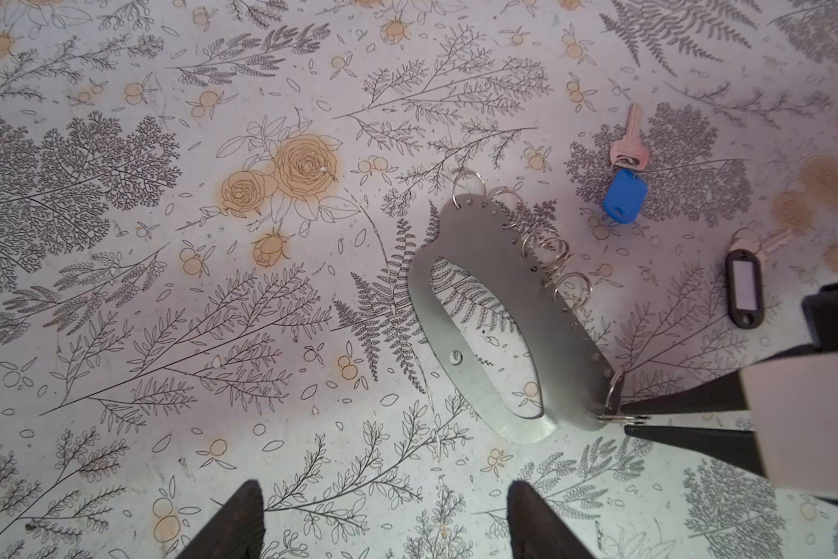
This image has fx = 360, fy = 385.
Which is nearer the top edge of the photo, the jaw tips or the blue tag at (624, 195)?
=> the blue tag at (624, 195)
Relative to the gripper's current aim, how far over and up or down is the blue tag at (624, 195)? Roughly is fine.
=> right: 16 cm, then up: 4 cm
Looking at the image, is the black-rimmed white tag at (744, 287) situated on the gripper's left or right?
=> right
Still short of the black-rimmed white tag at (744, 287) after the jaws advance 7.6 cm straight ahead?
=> yes
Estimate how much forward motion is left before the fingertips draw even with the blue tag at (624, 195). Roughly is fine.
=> 17 cm
